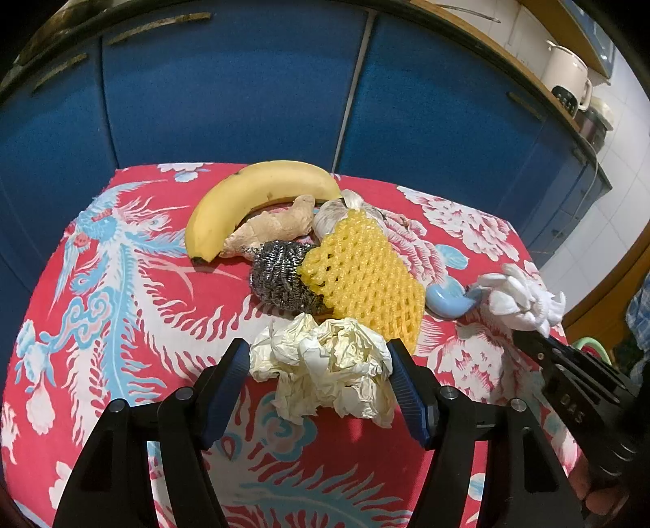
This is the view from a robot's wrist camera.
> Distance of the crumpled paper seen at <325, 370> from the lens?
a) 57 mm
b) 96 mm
b)
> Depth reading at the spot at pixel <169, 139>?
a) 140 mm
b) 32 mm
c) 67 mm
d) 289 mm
d)
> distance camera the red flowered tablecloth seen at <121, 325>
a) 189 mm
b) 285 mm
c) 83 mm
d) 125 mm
d)
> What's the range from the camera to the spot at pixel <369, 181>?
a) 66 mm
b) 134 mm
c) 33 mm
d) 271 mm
d)
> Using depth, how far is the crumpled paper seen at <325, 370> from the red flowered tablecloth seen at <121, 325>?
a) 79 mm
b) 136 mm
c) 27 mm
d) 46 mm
b)
